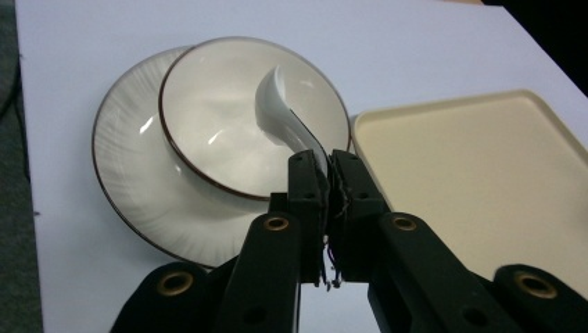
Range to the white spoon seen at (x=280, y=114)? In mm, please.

152 mm

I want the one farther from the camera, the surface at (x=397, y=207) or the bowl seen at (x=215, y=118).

The surface at (x=397, y=207)

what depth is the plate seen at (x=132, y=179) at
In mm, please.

188 mm

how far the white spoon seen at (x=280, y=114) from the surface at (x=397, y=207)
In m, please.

0.162 m

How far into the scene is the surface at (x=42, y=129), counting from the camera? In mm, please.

196 mm

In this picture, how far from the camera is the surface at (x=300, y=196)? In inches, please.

3.3 in

